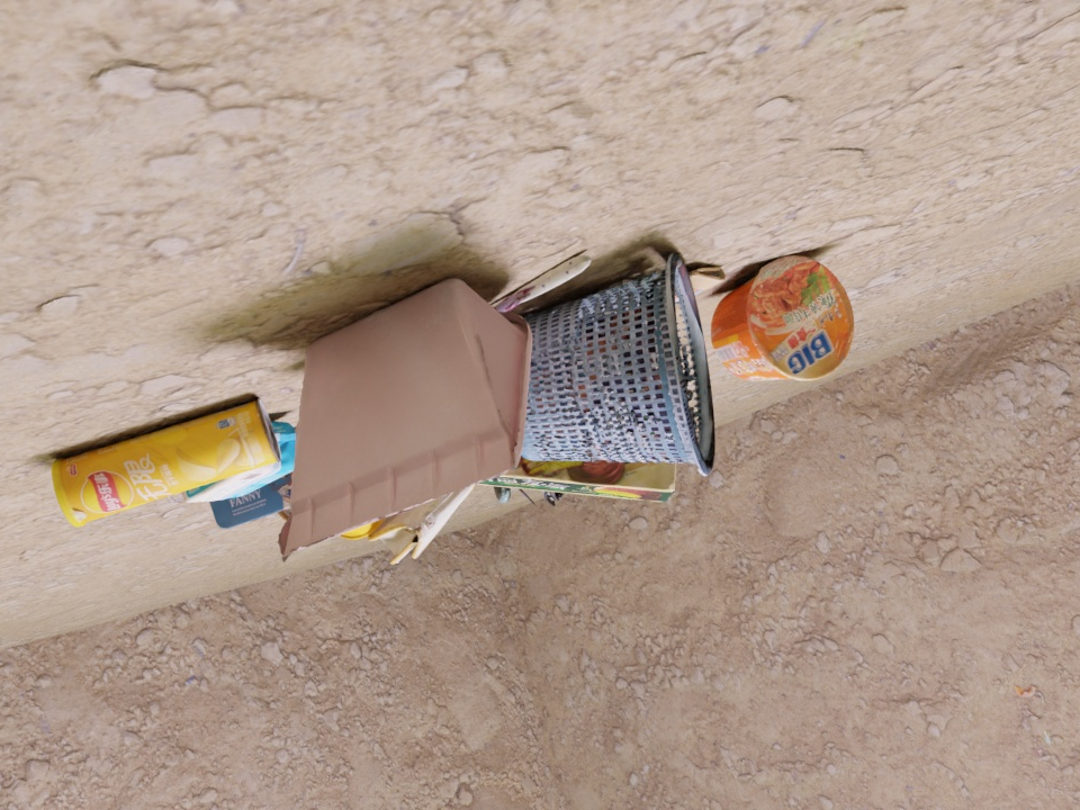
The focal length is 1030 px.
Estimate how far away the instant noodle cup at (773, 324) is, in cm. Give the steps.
Endpoints: (711, 319), (853, 319)
True span ≈ 17.5 cm
Apparent span = 853 − 711 = 142 px
Depth = focal length × true span ÷ apparent span = 1030 × 17.5 ÷ 142 = 126.9 cm
